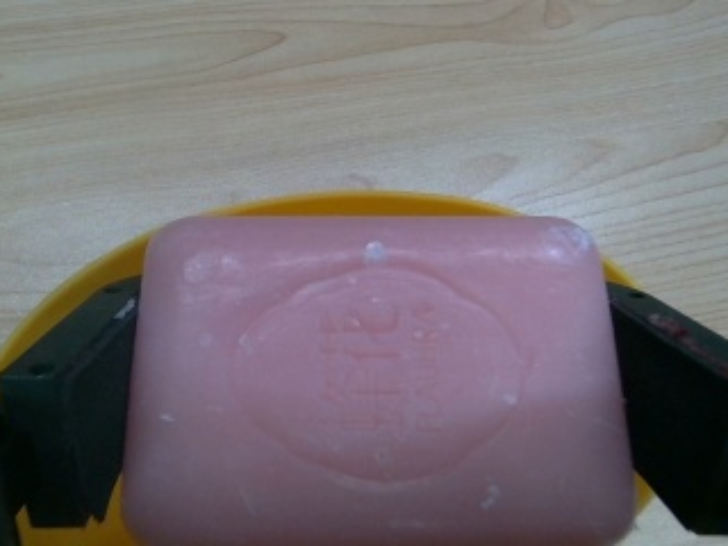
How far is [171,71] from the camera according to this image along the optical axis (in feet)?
0.544

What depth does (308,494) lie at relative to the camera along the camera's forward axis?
0.067 metres

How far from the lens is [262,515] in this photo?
66mm

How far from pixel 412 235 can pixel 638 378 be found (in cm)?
4.1

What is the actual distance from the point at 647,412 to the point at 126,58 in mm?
180

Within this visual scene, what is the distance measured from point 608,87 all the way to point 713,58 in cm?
4.7

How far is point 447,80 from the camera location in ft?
0.595

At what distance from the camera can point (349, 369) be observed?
0.232 ft

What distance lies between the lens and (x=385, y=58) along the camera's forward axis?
180 mm

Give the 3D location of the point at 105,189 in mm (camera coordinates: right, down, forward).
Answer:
(-82, -26, 149)

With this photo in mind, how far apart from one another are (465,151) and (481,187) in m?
0.014

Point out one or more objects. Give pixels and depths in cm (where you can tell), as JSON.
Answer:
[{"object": "pink soap bar", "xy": [381, 385], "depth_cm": 7.1}, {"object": "round yellow dish", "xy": [60, 303]}]

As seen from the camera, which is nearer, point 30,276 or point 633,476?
point 633,476

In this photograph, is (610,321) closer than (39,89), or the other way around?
(610,321)

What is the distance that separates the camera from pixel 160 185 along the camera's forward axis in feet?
0.500

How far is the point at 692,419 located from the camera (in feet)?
0.231

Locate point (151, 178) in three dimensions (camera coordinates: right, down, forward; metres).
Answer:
(-0.068, -0.030, 0.152)

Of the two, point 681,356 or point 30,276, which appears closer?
point 681,356
